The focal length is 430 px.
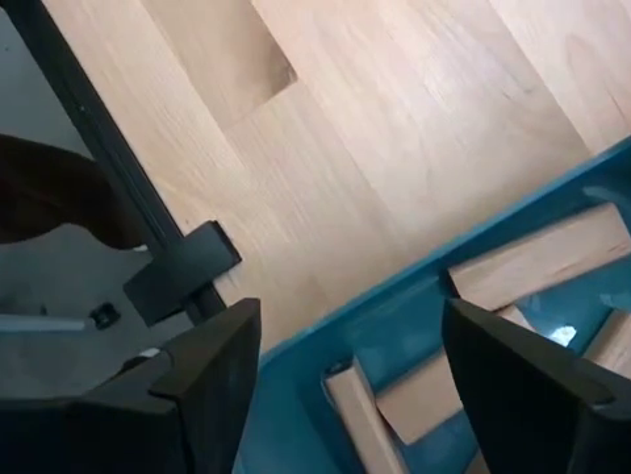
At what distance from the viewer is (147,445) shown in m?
0.048

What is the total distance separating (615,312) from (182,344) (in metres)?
0.187

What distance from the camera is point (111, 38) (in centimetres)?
21.7

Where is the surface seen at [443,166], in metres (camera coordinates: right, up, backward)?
(0.060, 0.033, -0.199)

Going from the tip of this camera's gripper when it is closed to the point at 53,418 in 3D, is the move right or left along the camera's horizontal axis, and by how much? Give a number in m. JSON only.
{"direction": "left", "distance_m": 0.032}

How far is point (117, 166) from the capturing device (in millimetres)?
215

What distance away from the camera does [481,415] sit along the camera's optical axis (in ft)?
0.282

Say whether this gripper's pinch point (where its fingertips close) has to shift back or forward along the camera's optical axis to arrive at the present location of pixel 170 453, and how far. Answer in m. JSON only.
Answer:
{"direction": "back", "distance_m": 0.055}

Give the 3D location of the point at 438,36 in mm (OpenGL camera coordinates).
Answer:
(58, 94, -200)

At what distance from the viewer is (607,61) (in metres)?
0.191

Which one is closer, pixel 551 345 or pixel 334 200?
pixel 551 345

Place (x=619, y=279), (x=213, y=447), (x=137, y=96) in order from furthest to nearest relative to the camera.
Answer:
(x=137, y=96) → (x=619, y=279) → (x=213, y=447)

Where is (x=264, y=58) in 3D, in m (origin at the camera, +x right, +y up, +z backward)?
(-0.025, 0.087, -0.208)

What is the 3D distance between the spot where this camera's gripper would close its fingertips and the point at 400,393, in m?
0.098

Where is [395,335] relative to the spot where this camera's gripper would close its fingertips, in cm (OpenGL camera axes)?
(2.7, -2.7, -9.0)

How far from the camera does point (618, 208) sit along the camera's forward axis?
186 millimetres

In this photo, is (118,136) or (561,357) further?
(118,136)

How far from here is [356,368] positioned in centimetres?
19.0

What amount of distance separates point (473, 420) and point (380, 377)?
0.373 ft

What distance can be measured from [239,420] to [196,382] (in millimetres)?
27

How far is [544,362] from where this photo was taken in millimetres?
70

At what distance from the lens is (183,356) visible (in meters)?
0.071

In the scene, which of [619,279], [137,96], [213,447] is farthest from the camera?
[137,96]

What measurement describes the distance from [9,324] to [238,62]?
938 millimetres

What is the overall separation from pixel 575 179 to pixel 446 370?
0.093 meters

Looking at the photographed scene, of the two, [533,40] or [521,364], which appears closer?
[521,364]
